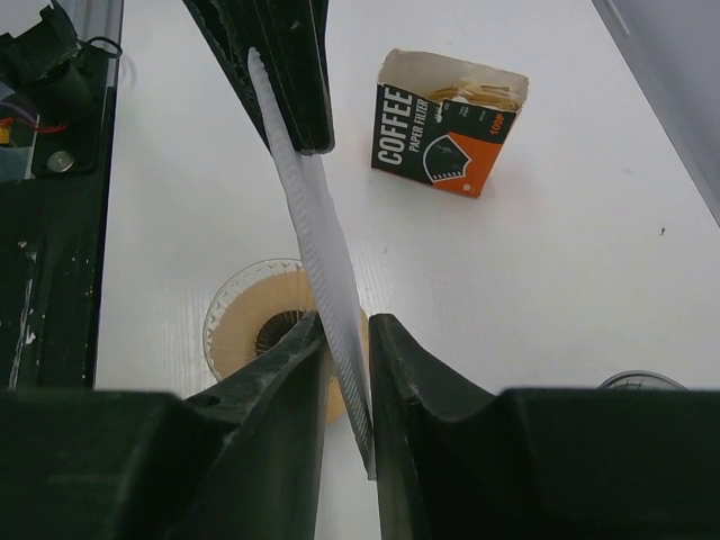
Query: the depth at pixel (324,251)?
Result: Measured from the camera, pixel (324,251) is 113 millimetres away.
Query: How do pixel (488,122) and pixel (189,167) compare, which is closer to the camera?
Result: In the comparison between pixel (488,122) and pixel (189,167), the closer to the camera is pixel (488,122).
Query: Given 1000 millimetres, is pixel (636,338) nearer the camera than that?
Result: yes
